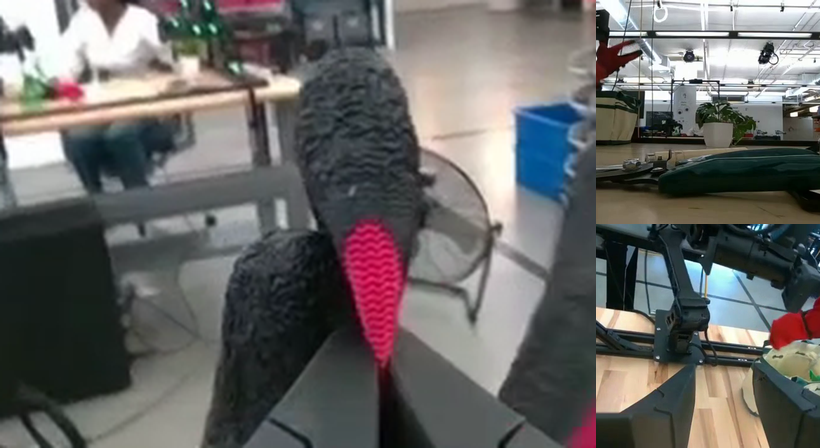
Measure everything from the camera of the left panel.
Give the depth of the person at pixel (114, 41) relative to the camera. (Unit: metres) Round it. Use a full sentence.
The distance between the lens and the person at pixel (114, 41) is 3.00 metres.
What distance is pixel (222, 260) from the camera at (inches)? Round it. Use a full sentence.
Pixel (222, 260) appears at a camera distance of 131 inches.
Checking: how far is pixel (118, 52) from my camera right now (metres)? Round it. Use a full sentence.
The z-distance from the camera to pixel (118, 52) is 2.99 metres.
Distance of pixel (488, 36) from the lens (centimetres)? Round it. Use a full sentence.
The z-distance from the camera to pixel (488, 36) is 585 centimetres.
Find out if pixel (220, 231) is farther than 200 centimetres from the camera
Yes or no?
Yes
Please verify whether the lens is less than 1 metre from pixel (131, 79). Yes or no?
No
